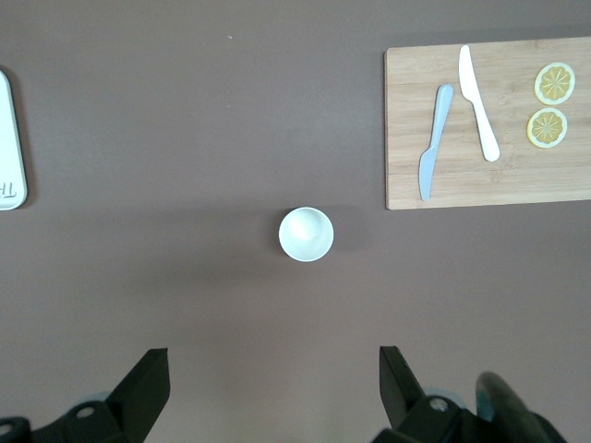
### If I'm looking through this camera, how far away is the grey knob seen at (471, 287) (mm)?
Can't see any grey knob

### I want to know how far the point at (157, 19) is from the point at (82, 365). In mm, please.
580

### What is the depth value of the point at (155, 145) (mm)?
553

